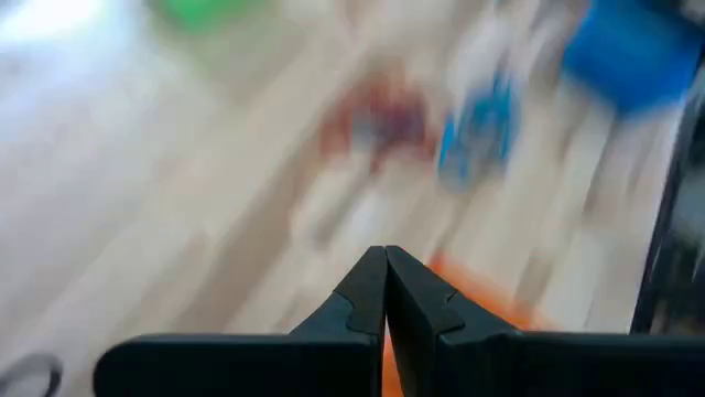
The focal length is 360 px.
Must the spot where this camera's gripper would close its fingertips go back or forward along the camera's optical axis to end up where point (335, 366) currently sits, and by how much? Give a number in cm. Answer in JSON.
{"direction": "back", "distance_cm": 7.4}

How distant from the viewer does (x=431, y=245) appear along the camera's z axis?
351 millimetres

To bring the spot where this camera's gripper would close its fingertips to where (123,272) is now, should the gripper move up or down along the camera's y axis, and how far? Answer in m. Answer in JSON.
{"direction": "down", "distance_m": 0.038}

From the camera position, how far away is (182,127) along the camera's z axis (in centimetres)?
33.1

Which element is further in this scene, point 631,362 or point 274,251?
point 274,251

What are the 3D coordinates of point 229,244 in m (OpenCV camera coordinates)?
(-0.108, 0.037, 0.309)

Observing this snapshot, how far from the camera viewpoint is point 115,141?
313 millimetres

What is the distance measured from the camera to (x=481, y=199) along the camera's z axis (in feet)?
1.249

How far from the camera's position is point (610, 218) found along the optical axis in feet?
1.353

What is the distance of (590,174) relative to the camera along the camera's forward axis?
1.397 feet

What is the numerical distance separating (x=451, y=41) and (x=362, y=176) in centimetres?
22.4

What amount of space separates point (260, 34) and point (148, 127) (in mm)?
153

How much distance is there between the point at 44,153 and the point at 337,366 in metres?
0.372

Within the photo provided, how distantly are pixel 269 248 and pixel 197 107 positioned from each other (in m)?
0.153

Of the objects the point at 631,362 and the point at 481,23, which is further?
the point at 481,23

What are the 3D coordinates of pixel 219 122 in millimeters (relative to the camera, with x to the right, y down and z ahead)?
(-129, -75, 341)

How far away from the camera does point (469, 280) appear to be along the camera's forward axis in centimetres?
34.9

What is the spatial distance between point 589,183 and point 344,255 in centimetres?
31.2

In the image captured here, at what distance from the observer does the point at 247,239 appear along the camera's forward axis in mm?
313

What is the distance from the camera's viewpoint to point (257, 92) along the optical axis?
360 millimetres

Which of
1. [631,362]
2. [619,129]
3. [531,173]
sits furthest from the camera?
[619,129]

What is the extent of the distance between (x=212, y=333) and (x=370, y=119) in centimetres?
25.2

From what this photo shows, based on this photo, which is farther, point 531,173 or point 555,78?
point 555,78

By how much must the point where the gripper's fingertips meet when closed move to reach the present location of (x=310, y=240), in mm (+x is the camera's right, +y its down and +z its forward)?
(-51, 17, 216)

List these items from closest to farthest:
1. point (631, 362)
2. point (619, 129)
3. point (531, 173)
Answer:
point (631, 362) → point (531, 173) → point (619, 129)

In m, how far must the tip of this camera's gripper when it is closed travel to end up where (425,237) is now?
0.251

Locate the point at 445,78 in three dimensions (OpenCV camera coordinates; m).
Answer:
(0.107, -0.145, 0.420)
